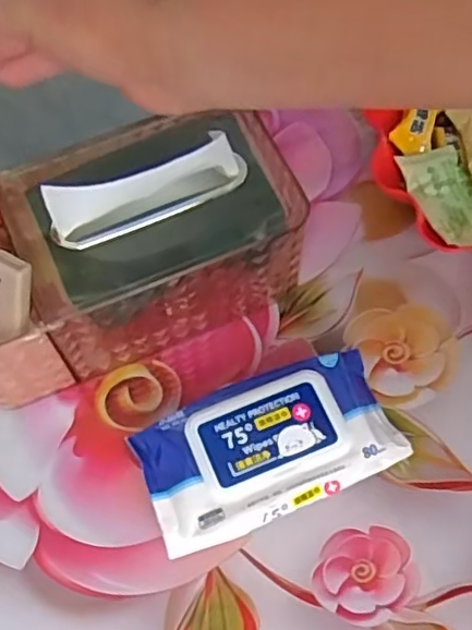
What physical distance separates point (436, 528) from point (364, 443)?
71 mm

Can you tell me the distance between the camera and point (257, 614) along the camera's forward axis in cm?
38.6

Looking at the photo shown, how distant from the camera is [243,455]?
0.403 metres

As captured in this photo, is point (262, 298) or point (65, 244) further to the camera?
point (262, 298)

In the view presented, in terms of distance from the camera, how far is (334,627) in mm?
383

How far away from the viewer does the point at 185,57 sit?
0.928 feet

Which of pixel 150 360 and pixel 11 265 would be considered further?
pixel 150 360

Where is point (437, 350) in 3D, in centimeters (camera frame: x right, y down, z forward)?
(14.0, 2.6, 46.7)

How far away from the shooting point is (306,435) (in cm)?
40.8

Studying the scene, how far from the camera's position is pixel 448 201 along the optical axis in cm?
48.9

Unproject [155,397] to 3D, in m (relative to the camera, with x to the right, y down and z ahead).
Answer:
(-0.055, 0.057, 0.452)

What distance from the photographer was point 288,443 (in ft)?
1.332

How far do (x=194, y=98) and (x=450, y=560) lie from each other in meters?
0.303

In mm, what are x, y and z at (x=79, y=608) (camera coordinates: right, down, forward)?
(-96, 180, 388)

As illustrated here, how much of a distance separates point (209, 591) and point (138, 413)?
0.414 ft

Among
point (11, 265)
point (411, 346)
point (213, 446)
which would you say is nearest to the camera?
point (11, 265)

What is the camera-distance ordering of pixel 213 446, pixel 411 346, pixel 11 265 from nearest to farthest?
pixel 11 265 → pixel 213 446 → pixel 411 346

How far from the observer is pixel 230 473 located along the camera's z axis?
0.398 meters

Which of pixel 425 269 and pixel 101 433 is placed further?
pixel 425 269

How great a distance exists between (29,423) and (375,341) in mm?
244

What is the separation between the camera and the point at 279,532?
40.8 centimetres

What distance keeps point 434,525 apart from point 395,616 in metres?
0.062

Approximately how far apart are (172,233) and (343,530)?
0.223m
